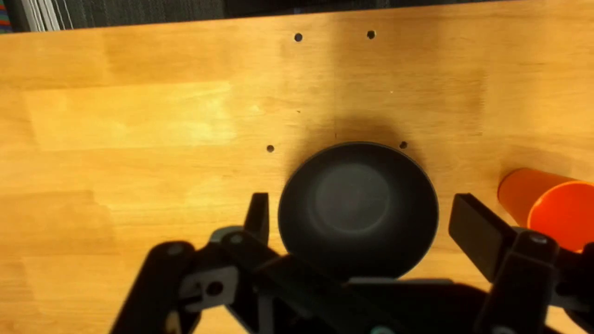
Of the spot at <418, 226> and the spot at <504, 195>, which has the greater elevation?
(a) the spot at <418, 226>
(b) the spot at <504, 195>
(a) the spot at <418, 226>
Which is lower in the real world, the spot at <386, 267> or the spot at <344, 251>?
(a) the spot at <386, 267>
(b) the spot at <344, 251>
(b) the spot at <344, 251>
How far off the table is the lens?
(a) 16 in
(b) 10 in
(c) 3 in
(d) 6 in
(a) 16 in
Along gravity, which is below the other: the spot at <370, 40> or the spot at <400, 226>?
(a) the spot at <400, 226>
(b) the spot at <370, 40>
(b) the spot at <370, 40>
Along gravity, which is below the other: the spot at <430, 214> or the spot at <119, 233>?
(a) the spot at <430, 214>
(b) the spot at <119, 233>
(b) the spot at <119, 233>
